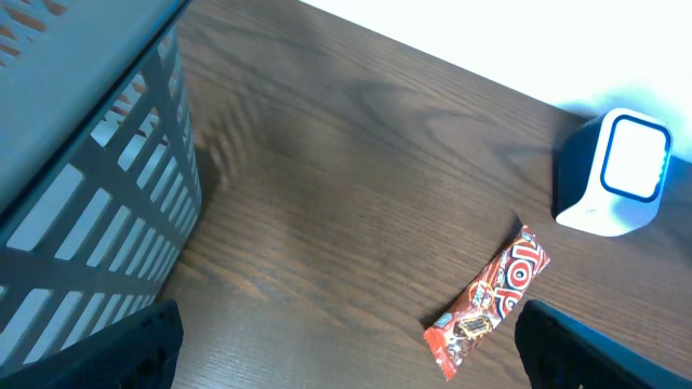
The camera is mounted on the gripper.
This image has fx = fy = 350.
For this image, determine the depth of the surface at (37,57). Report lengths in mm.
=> 91 mm
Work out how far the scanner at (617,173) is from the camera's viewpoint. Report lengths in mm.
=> 365 mm
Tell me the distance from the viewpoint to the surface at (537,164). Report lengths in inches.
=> 17.3 in
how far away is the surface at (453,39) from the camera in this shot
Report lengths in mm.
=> 426 mm
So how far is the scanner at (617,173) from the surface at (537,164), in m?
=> 0.089 m
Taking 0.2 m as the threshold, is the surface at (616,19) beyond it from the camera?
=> yes
